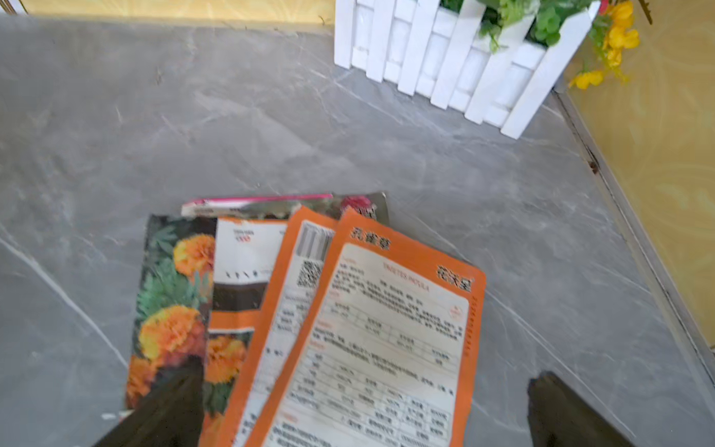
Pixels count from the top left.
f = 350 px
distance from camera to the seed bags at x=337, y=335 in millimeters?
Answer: 217
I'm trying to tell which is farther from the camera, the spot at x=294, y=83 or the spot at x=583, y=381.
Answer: spot at x=294, y=83
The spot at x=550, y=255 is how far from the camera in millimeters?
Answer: 279
